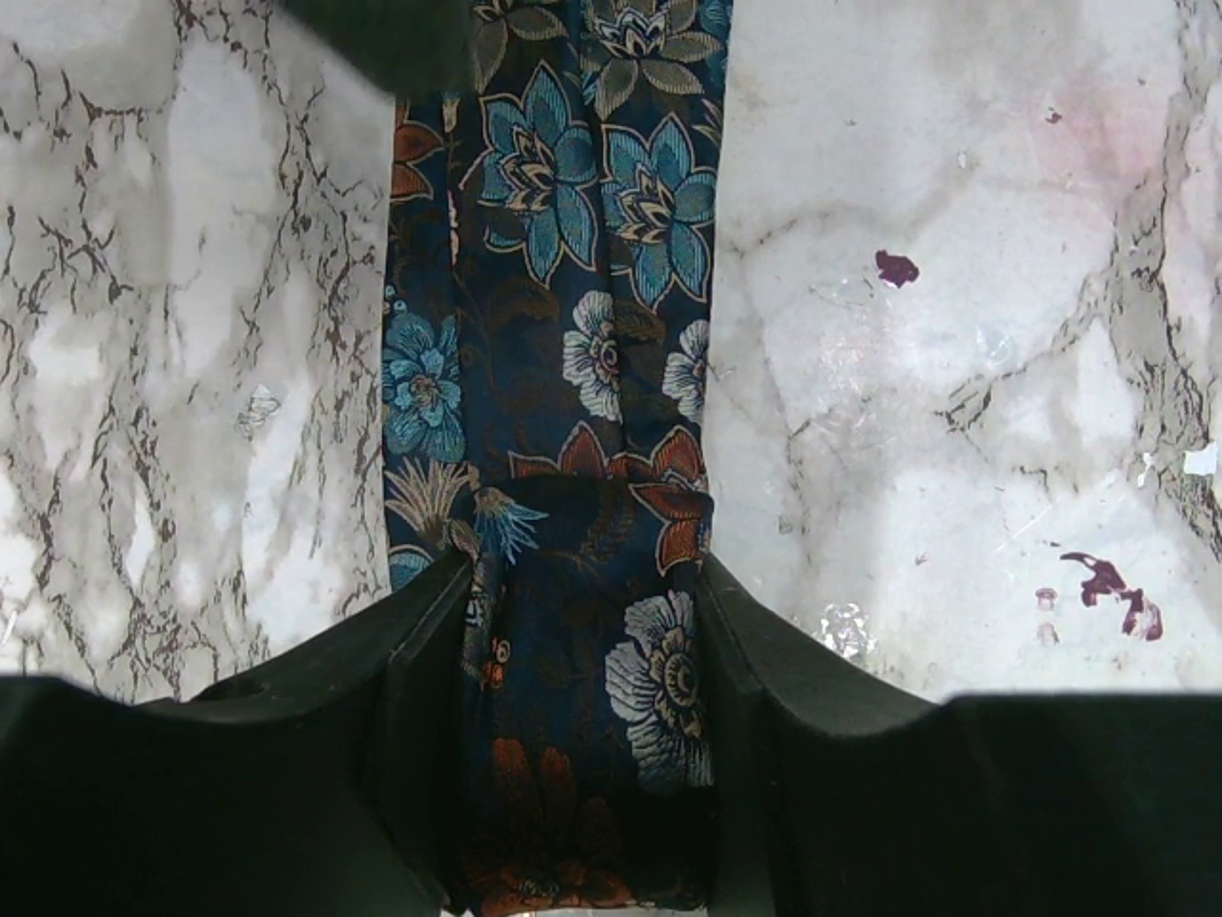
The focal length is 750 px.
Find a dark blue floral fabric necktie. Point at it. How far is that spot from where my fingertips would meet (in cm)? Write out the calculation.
Where the fingertips would meet: pixel (584, 562), depth ≈ 14.9 cm
Dark blue floral fabric necktie: pixel (548, 258), depth ≈ 14.9 cm
Ahead = object depth - fingertip depth = 14.9 - 14.9 = 0.0 cm
Right of the fingertips ≈ -0.7 cm
Down from the fingertips ≈ -6.0 cm
Straight-line distance = √(ahead² + right² + down²) = √(0.0² + (-0.7)² + (-6.0)²) = 6.0 cm
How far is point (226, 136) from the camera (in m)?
0.166
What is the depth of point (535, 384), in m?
0.148
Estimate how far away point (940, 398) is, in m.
0.159
